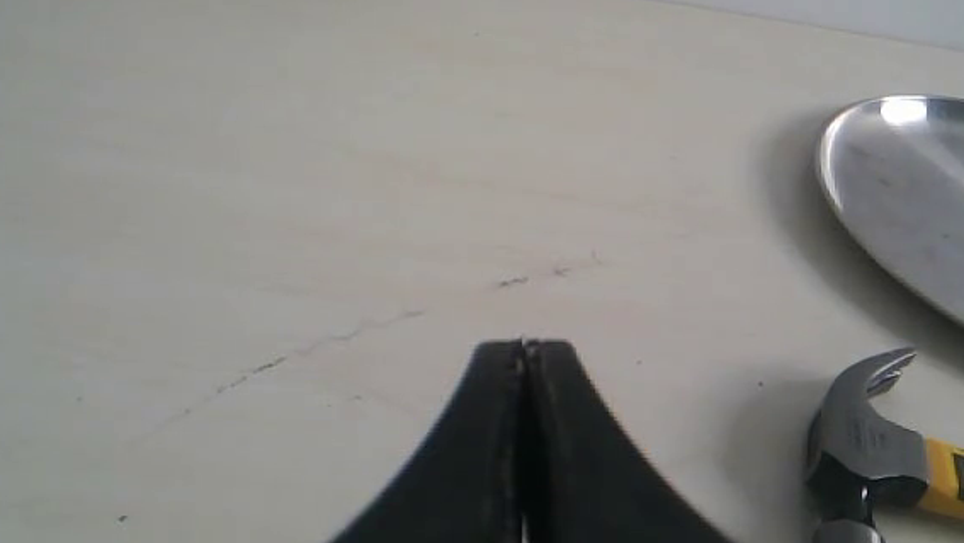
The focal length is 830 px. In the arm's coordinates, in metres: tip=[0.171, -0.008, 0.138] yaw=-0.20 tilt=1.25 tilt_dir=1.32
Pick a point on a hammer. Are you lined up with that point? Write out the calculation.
Hammer: at (867, 462)
Spot straight below the gripper: below the image
Error right in the image: about 0.143 m
Error up in the image: about 0.093 m
Image right, in the arm's axes = (cos(yaw), sin(yaw)) = (cos(-0.20), sin(-0.20)) = (0.980, -0.199)
Image up, in the arm's axes = (-sin(yaw), cos(yaw)) = (0.199, 0.980)
Move = error right * image right + error up * image up = 0.143 * (0.980, -0.199) + 0.093 * (0.199, 0.980) = (0.159, 0.063) m
Target = tip + move = (0.171, -0.008) + (0.159, 0.063) = (0.330, 0.055) m
Length of the move = sqrt(0.159^2 + 0.063^2) = 0.171 m
Lined up (within 0.02 m)? 0.171 >= 0.02, so no
